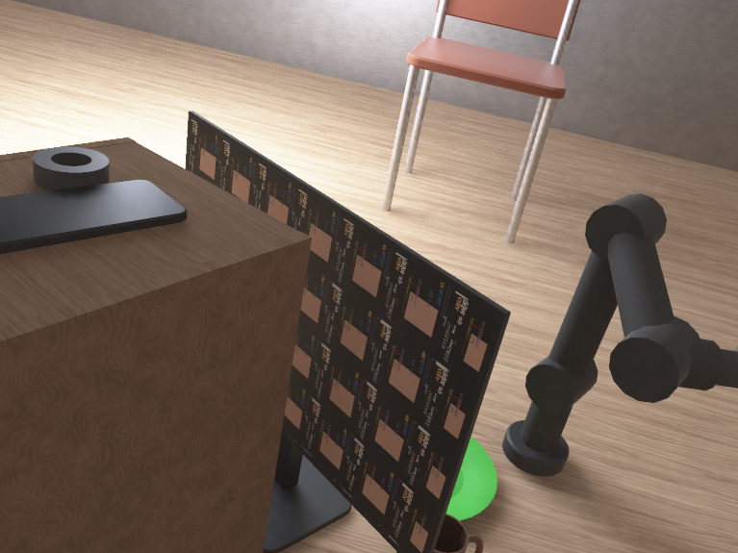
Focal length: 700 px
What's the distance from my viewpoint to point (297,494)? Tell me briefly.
That's 41.1 inches.
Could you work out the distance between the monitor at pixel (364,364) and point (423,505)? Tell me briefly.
Estimated: 6.9 inches.
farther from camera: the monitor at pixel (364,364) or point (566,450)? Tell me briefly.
Point (566,450) lies farther out.
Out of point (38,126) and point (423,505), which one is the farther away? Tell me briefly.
I think point (38,126).
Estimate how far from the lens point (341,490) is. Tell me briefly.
Roughly 36.0 inches.
